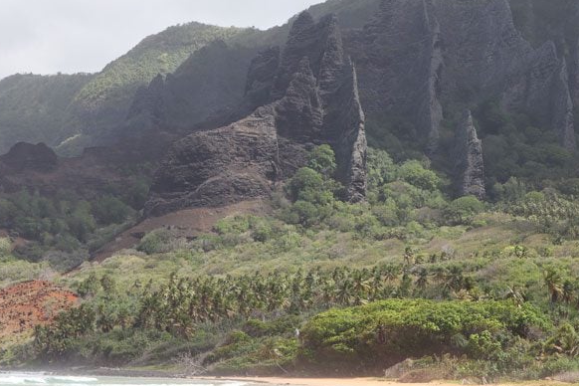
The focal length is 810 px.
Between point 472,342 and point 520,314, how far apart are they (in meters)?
5.38

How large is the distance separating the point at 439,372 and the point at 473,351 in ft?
19.6

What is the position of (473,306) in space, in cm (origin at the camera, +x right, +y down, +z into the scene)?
(1615, 1003, 7089)

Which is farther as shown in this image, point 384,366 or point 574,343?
point 384,366

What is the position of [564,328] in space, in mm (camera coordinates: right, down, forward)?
(20779, 10263, 60610)

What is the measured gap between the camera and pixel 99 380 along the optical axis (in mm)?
74214

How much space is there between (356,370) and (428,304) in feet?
29.7

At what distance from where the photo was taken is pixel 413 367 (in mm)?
65866

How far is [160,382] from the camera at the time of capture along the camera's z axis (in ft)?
229

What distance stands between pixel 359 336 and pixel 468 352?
11177 millimetres

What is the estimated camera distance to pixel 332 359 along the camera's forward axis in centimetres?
7642

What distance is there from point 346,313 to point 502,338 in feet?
57.6

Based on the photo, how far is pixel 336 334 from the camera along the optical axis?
76.5 m

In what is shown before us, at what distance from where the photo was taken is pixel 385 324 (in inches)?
2841

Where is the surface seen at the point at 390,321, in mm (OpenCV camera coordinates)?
(8993, 11487, 71904)

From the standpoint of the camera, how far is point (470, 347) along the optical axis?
219 feet

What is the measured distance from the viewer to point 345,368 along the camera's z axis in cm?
7573

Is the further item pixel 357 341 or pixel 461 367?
pixel 357 341

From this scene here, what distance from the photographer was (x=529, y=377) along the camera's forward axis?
173ft

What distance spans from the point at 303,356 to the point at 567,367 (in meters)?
32.2

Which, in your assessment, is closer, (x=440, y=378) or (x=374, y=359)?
(x=440, y=378)
